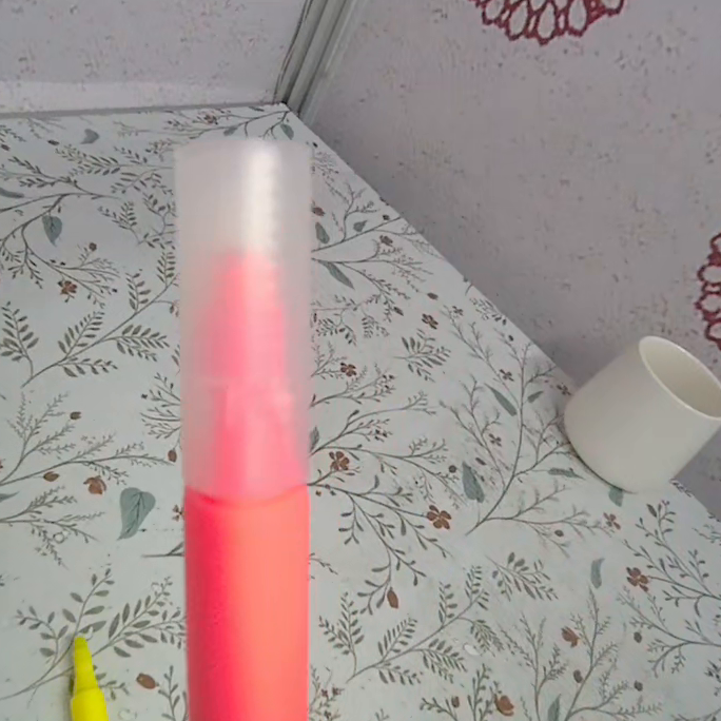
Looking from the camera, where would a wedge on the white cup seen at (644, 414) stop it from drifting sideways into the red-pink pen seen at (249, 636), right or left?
Left.

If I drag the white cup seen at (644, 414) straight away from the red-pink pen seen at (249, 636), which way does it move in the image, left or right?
Right.

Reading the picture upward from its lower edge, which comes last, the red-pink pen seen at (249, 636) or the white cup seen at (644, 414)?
The white cup.

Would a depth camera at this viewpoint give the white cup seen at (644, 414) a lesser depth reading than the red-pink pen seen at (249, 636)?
No.

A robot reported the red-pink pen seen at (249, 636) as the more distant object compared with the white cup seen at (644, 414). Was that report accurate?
No.

